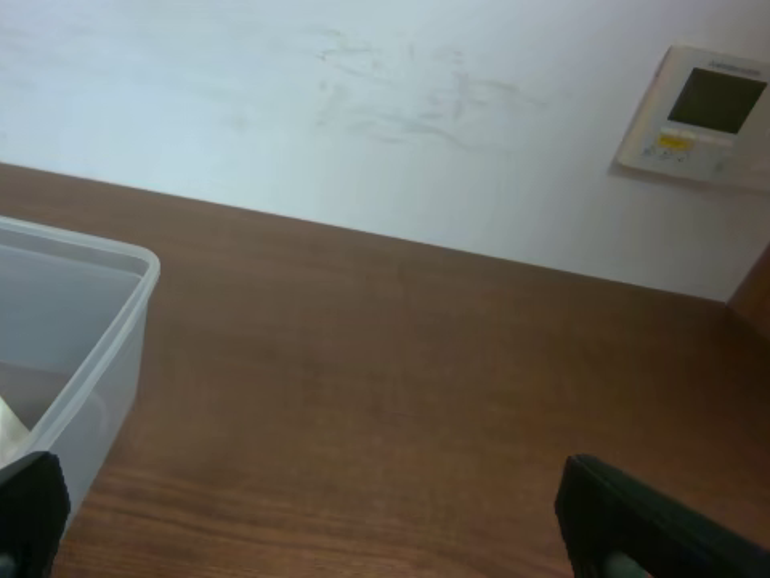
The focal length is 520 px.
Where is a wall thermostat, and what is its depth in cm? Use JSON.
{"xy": [708, 135], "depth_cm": 56.4}
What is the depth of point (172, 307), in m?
0.430
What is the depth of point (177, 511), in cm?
27.3
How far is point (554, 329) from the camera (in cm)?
52.1
